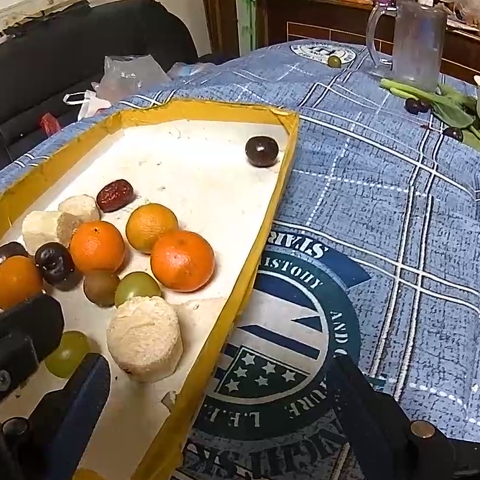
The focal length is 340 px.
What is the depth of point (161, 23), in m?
1.052
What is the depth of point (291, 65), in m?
0.473
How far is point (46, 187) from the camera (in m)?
0.255
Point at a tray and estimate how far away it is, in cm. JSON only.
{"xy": [180, 152], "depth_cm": 30.6}
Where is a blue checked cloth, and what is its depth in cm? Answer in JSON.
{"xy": [470, 282], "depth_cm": 18.4}
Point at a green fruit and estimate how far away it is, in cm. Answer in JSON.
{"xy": [133, 285], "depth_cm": 17.9}
